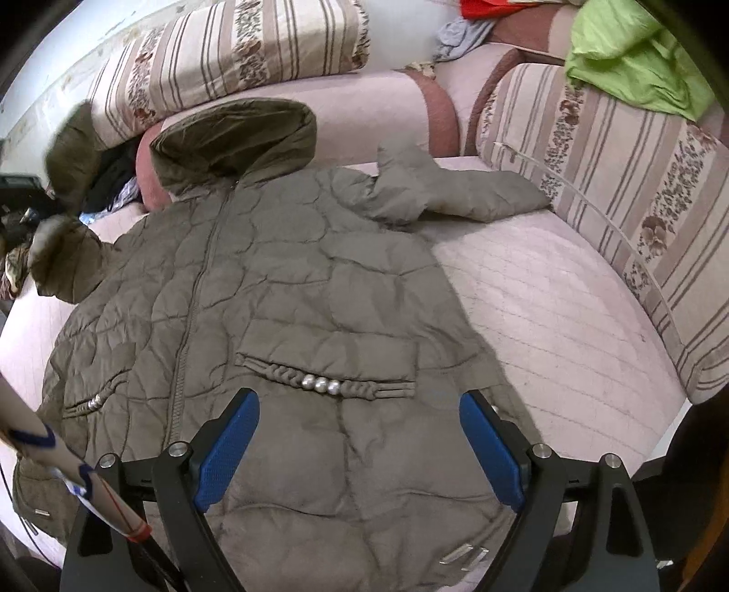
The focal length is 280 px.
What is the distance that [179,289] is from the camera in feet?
0.903

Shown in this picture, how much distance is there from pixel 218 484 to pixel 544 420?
0.835 ft

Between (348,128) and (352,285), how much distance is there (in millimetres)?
465

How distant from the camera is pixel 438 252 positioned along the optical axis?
1.140 feet

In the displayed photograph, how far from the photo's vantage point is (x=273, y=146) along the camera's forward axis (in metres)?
0.415

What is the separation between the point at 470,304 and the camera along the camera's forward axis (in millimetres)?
291

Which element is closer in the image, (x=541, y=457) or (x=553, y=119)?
(x=541, y=457)

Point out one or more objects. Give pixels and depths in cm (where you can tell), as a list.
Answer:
- pink sofa seat [546,300]: 29.2 cm
- olive quilted hooded coat [291,291]: 25.0 cm
- green garment [638,59]

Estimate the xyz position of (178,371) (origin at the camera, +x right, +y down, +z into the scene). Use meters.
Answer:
(-0.159, 0.052, 0.203)

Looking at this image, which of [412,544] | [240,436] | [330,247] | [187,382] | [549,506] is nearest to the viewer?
[549,506]

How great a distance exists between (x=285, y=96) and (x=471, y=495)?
0.716m

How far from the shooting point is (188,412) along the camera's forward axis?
176mm

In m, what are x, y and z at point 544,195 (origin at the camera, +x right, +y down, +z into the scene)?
(0.371, -0.235, 0.437)

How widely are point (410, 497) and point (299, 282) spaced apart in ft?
0.670

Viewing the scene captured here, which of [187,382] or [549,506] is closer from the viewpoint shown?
[549,506]

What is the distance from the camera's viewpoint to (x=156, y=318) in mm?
242

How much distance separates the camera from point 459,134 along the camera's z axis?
0.587 meters

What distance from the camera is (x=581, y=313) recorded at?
10.77 inches
